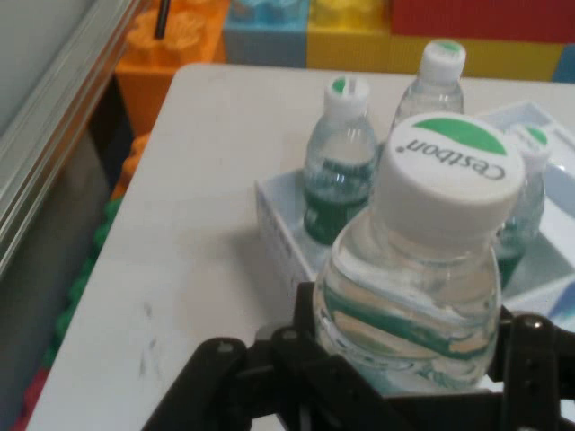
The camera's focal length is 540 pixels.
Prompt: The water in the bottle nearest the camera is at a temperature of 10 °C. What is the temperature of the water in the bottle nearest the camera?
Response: The water in that bottle is at 10 °C.

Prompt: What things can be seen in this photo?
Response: There are clear bottles with white caps, a white box, a pale tabletop, colourful toy-style bricks and a black gripper.

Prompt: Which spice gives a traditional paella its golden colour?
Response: Saffron

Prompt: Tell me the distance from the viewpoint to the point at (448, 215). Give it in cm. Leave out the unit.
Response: 12.5

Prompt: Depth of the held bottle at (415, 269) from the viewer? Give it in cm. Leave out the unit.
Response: 14.0

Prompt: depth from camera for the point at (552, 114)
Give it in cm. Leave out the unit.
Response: 66.2

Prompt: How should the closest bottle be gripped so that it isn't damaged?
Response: Hold it gently but firmly around its body, without squeezing hard enough to crush the plastic.

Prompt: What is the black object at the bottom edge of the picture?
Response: A robot gripper

